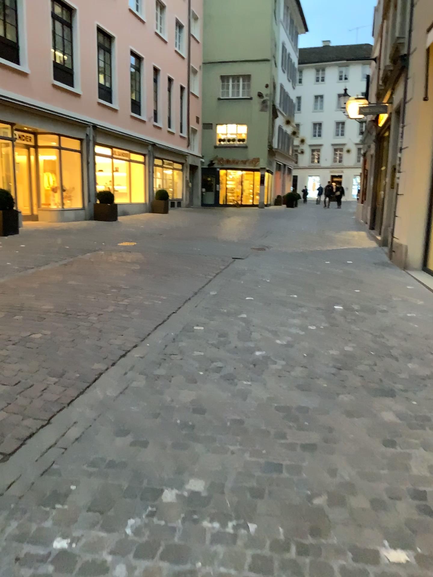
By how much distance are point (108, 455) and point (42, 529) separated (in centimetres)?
53

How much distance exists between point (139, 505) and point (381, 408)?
61.1 inches

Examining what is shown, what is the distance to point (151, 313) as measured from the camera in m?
4.90

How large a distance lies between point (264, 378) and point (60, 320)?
7.06ft

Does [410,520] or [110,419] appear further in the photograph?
[110,419]

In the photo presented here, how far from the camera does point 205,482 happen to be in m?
2.10

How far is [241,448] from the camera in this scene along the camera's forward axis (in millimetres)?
2365

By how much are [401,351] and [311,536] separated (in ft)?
7.73

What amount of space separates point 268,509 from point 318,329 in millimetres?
2668

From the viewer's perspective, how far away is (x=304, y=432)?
8.27 ft

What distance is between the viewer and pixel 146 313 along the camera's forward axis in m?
4.89

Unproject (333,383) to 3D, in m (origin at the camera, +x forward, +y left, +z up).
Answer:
(3.18, -0.78, -0.67)

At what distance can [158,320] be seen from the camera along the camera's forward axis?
4680 mm

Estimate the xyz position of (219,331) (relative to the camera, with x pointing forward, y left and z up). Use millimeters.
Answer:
(4367, -29, -447)

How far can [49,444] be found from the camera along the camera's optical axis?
2406mm

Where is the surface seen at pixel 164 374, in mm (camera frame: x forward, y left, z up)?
(3348, 355, -642)

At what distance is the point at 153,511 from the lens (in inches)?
74.8

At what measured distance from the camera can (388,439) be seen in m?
2.45

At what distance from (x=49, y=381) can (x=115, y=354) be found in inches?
25.9
